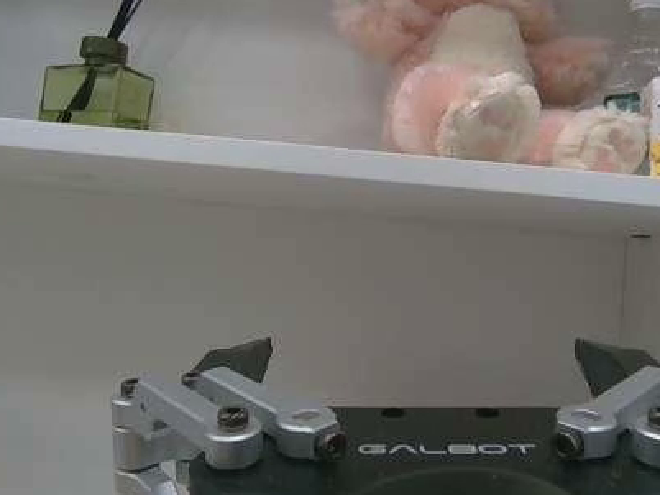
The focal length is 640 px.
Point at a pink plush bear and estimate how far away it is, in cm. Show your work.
Pixel: (450, 5)
Edges: (336, 23), (604, 48)
Apparent size = sqrt((604 - 336)**2 + (48 - 23)**2) = 269 px
Real size ~ 21.7 cm
Depth = focal length * real size / apparent size = 640 * 21.7 / 269 = 51.6 cm
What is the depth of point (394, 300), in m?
0.600
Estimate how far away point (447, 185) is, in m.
0.380
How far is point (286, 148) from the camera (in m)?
0.384
